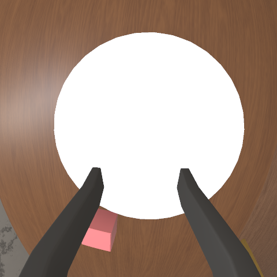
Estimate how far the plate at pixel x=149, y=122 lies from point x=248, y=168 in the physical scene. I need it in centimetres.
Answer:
16.6 cm
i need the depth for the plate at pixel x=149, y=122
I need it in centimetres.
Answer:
18.9 cm
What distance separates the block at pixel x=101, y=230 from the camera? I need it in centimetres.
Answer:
18.9 cm
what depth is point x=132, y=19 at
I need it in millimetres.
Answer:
161 mm
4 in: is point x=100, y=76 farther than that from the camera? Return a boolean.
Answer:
true
